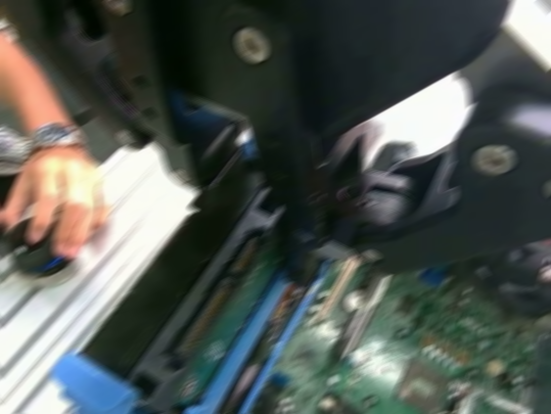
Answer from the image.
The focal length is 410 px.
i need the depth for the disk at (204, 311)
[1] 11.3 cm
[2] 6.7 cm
1
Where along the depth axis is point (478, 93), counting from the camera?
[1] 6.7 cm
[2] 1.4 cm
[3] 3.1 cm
1
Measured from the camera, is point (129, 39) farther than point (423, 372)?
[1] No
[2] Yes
1
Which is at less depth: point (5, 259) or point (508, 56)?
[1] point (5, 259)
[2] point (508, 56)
2
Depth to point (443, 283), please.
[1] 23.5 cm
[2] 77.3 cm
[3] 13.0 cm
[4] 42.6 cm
4
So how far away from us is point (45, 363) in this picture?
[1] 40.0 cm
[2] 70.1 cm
1
